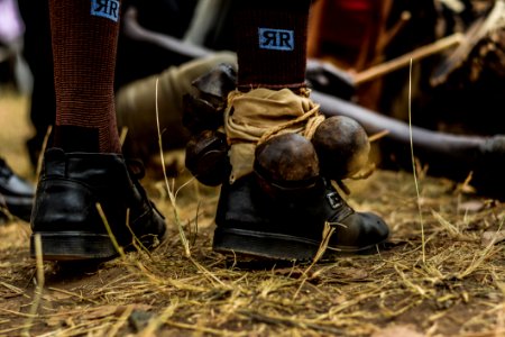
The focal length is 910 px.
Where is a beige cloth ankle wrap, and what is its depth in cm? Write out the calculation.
Location: (265, 123)
Edge pixels: (228, 142), (309, 98)
Size in the image = sqrt((309 - 228)**2 + (142 - 98)**2) = 92 px
True size ~ 13.5 cm
Depth = focal length * true size / size in the image = 910 * 13.5 / 92 = 133.5 cm
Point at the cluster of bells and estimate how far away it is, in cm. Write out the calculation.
Location: (273, 154)
Edge pixels: (183, 120), (363, 165)
Size in the image = sqrt((363 - 183)**2 + (165 - 120)**2) = 186 px
True size ~ 26.7 cm
Depth = focal length * true size / size in the image = 910 * 26.7 / 186 = 130.6 cm
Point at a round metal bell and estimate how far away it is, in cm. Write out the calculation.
Location: (286, 165)
Edge pixels: (255, 171), (318, 160)
Size in the image = sqrt((318 - 255)**2 + (171 - 160)**2) = 64 px
True size ~ 8.9 cm
Depth = focal length * true size / size in the image = 910 * 8.9 / 64 = 126.5 cm
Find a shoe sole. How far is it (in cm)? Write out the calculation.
Location: (275, 245)
Edge pixels: (212, 243), (376, 252)
Size in the image = sqrt((376 - 212)**2 + (252 - 243)**2) = 164 px
True size ~ 23.3 cm
Depth = focal length * true size / size in the image = 910 * 23.3 / 164 = 129.3 cm
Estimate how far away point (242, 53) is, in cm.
133.6
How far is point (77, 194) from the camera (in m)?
1.288
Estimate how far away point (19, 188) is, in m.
1.799
